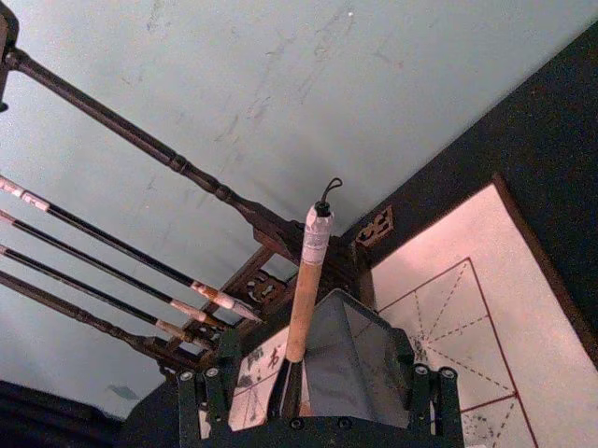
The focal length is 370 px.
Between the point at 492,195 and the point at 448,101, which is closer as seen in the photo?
the point at 492,195

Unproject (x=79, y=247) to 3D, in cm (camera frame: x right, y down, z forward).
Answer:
(-31.2, 3.4, 52.6)

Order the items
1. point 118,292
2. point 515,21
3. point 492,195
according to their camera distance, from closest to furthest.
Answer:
point 492,195, point 515,21, point 118,292

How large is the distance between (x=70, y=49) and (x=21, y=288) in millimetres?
250

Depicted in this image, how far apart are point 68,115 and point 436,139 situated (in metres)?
0.387

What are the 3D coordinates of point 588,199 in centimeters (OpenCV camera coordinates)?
(17.3, -1.5, 21.6)

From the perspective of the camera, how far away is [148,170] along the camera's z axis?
42.7 centimetres

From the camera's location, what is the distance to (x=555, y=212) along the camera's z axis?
22.9cm

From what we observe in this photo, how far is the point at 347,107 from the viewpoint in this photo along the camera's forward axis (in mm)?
358

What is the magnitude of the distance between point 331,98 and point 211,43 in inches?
4.71

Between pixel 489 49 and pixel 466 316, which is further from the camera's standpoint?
pixel 489 49

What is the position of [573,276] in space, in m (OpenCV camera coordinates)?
(0.152, 0.029, 0.200)

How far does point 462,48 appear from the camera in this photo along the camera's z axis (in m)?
0.314

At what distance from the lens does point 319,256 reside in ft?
0.692

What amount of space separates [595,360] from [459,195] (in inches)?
6.56

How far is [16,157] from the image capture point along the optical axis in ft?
1.415

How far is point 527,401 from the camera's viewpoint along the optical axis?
18.5 cm

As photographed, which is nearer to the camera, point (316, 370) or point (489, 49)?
point (316, 370)

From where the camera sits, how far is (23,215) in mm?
491

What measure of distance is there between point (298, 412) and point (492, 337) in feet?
0.491

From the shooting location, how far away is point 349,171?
1.326 ft

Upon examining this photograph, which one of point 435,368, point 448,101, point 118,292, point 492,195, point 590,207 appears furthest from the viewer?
point 118,292

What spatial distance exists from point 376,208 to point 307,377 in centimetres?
23.0
